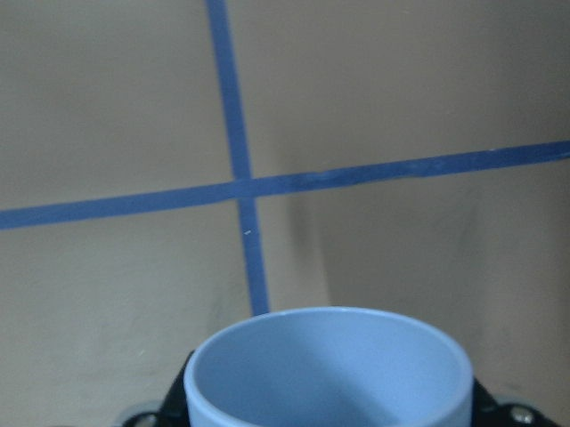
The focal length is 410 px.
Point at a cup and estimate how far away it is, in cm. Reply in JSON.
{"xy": [331, 366], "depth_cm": 14.4}
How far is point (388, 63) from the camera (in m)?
0.208
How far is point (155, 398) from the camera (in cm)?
22.1
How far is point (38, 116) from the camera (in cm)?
20.8
